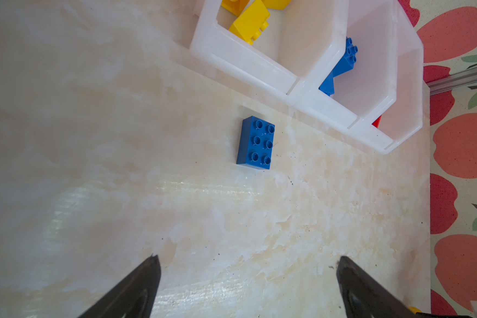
Compute the distance along the gripper's forward axis from the finger tips to the blue oblong lego at [256, 143].
[A] 2.3 inches
[B] 9.0 inches
[C] 4.6 inches
[D] 17.8 inches
-> C
To point the jaws dead-on at the blue oblong lego at [256, 143], how much should they move horizontally and vertically in the gripper's frame, in inches?
-> 0.4 inches to the right and 0.7 inches up.
